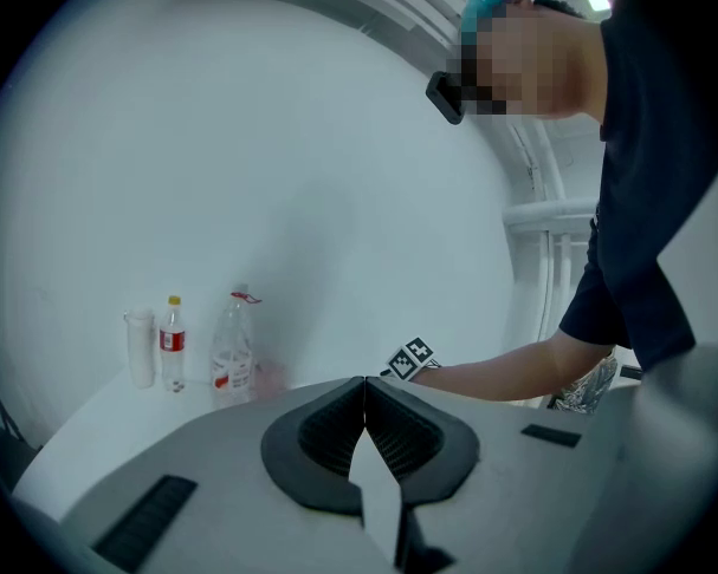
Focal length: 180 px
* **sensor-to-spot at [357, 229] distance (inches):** 23.2
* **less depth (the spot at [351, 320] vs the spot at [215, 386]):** spot at [215, 386]
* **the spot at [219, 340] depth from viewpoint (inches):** 15.0
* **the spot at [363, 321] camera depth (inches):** 24.5
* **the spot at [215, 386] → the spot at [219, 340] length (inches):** 4.6
